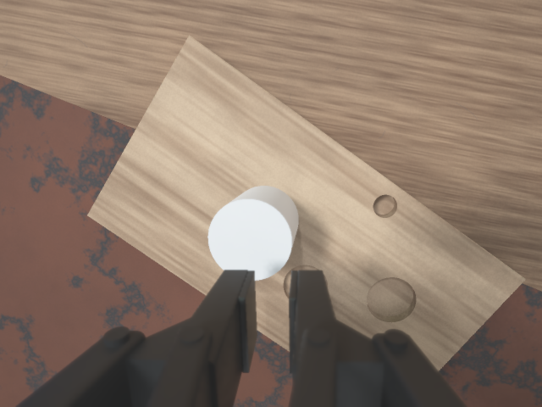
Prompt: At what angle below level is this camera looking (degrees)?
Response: 75

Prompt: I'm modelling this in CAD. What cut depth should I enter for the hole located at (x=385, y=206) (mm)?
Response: 7

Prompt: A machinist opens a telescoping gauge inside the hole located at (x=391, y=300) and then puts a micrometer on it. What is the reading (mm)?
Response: 23

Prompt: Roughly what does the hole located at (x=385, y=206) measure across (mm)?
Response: 11

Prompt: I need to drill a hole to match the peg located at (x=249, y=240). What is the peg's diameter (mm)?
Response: 31

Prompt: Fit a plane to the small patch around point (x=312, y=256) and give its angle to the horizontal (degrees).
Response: 0

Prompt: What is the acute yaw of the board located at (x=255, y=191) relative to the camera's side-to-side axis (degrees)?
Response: 34

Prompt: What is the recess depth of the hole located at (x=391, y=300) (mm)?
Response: 5

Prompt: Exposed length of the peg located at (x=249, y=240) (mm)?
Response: 32

